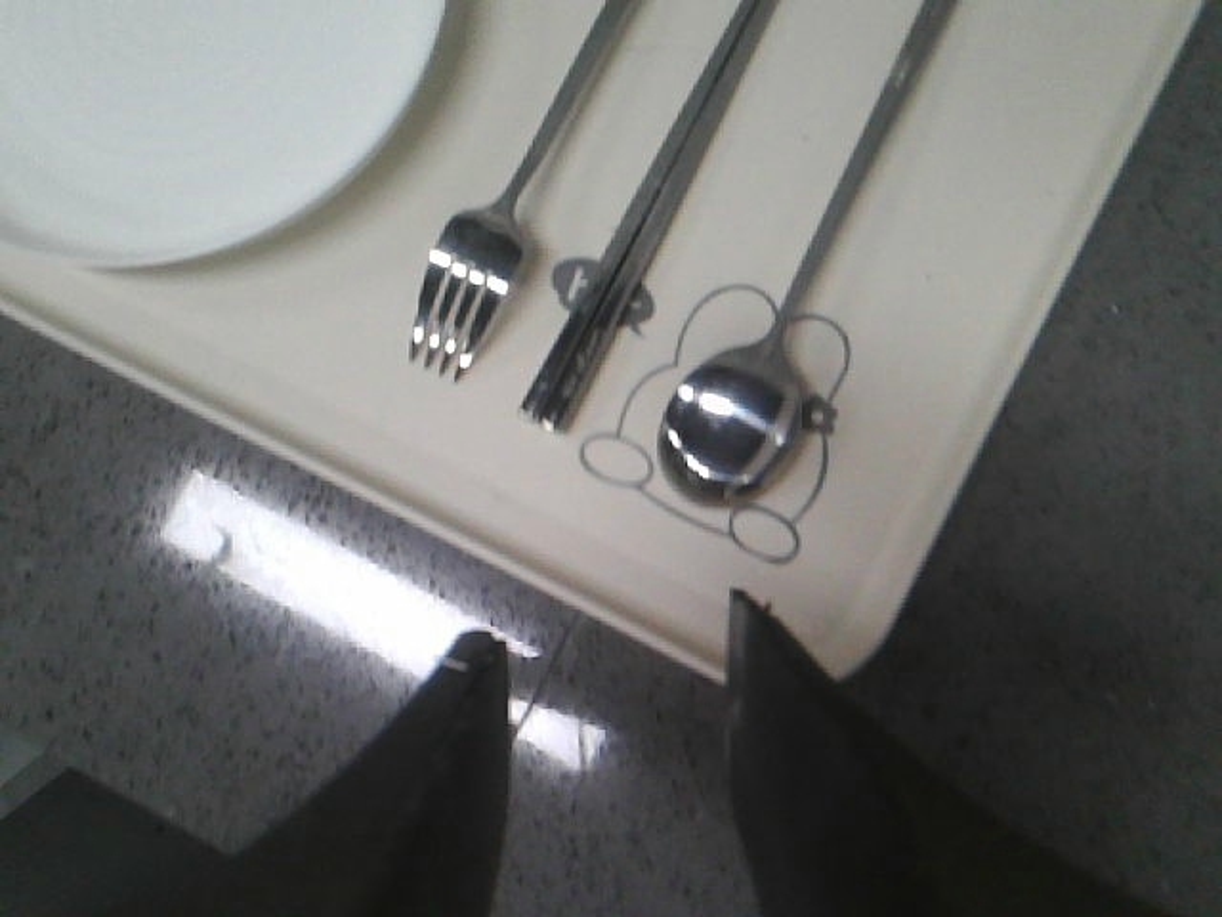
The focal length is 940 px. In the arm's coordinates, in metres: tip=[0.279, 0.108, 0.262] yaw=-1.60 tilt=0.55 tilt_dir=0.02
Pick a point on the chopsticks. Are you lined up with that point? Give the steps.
Chopsticks: pixel (640, 230)
Spot straight below the gripper: (645, 651)
Offset right in the picture ≈ 0.002 m
Offset up in the picture ≈ 0.120 m
Picture right, in the arm's axes = (cos(yaw), sin(yaw)) = (cos(-1.60), sin(-1.60)) = (-0.029, -1.000)
Picture up, in the arm's axes = (-sin(yaw), cos(yaw)) = (1.000, -0.029)
Move = offset right × picture right + offset up × picture up = 0.002 × (-0.029, -1.000) + 0.120 × (1.000, -0.029) = (0.120, -0.005) m
New position = tip + move = (0.279, 0.108) + (0.120, -0.005) = (0.399, 0.103) m
Length of the move = √(0.120² + (-0.005)²) = 0.120 m
Lined up (within 0.02 m)? 0.120 ≥ 0.02, so no
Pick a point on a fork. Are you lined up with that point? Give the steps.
Fork: pixel (480, 268)
Spot straight below the gripper: (645, 651)
Offset right in the picture ≈ -0.043 m
Offset up in the picture ≈ 0.108 m
Picture right, in the arm's axes = (cos(yaw), sin(yaw)) = (cos(-1.60), sin(-1.60)) = (-0.029, -1.000)
Picture up, in the arm's axes = (-sin(yaw), cos(yaw)) = (1.000, -0.029)
Move = offset right × picture right + offset up × picture up = -0.043 × (-0.029, -1.000) + 0.108 × (1.000, -0.029) = (0.109, 0.040) m
New position = tip + move = (0.279, 0.108) + (0.109, 0.040) = (0.388, 0.148) m
Length of the move = √(0.109² + 0.040²) = 0.116 m
Lined up (within 0.02 m)? 0.116 ≥ 0.02, so no
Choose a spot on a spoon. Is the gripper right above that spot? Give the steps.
Spoon: pixel (736, 423)
Spot straight below the gripper: (645, 651)
Offset right in the picture ≈ 0.027 m
Offset up in the picture ≈ 0.061 m
Picture right, in the arm's axes = (cos(yaw), sin(yaw)) = (cos(-1.60), sin(-1.60)) = (-0.029, -1.000)
Picture up, in the arm's axes = (-sin(yaw), cos(yaw)) = (1.000, -0.029)
Move = offset right × picture right + offset up × picture up = 0.027 × (-0.029, -1.000) + 0.061 × (1.000, -0.029) = (0.060, -0.029) m
New position = tip + move = (0.279, 0.108) + (0.060, -0.029) = (0.339, 0.079) m
Length of the move = √(0.060² + (-0.029)²) = 0.067 m
Lined up (within 0.02 m)? 0.067 ≥ 0.02, so no
